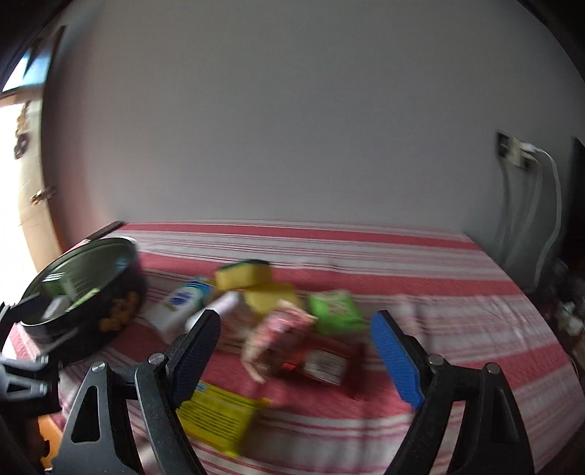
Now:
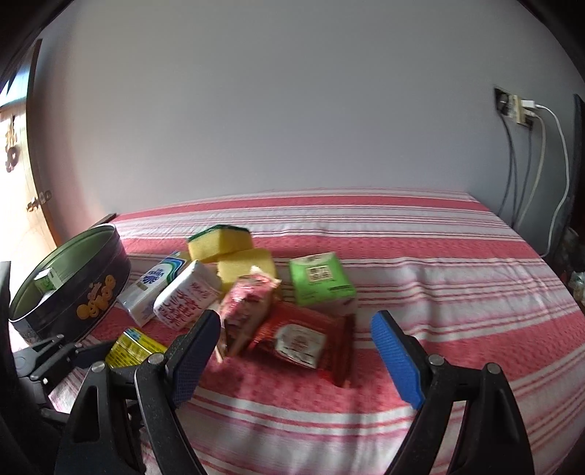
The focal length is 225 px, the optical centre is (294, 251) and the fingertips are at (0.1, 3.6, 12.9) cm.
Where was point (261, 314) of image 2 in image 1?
[295, 341]
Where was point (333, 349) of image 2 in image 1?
[350, 370]
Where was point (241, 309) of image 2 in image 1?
[283, 339]
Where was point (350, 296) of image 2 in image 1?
[362, 328]
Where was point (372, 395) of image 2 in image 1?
[379, 406]
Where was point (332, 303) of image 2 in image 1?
[347, 333]
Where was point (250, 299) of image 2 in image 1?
[291, 331]
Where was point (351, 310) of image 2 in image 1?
[361, 339]
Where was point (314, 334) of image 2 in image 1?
[336, 358]
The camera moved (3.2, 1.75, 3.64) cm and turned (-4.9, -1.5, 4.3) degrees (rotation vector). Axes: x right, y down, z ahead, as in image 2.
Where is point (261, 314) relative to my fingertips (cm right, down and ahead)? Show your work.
Same point in image 1: (295, 341)
Lens distortion: small
With the camera's turn undone = (295, 341) rotated by (4.9, 1.5, -4.3) degrees = (307, 319)
Disparity in x = 307 - 261 = 46 px
Pixels from centre = 307 - 294 = 13 px
Depth = (focal length * move right - pixels from centre * move ahead) / disparity = (225 * 3.2 - 13 * 3.64) / 46 = (720 - 47.32) / 46 = 672.68 / 46 = 14.6 cm
Right of the camera = (x - centre x) * depth / focal length = (261 - 294) * 14.6 / 225 = -2.1 cm
Down from the camera = (y - centre y) * depth / focal length = (314 - 251) * 14.6 / 225 = 4.1 cm
Offset = (right, down, depth) - fingertips = (-2.1, 4.1, 14.6) - (0.1, 3.6, 12.9) = (-2.2, 0.5, 1.7) cm
Between the fingers? maybe
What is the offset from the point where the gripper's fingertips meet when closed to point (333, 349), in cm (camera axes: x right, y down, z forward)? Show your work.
Same point in image 1: (350, 370)
Lens distortion: too large to triangulate
Depth ≈ 13.6 cm
Right of the camera ≈ 2.6 cm
Down from the camera ≈ 6.4 cm
Offset = (right, down, depth) - fingertips = (2.6, 6.4, 13.6) - (0.1, 3.6, 12.9) = (2.5, 2.8, 0.7) cm
Between the fingers? no
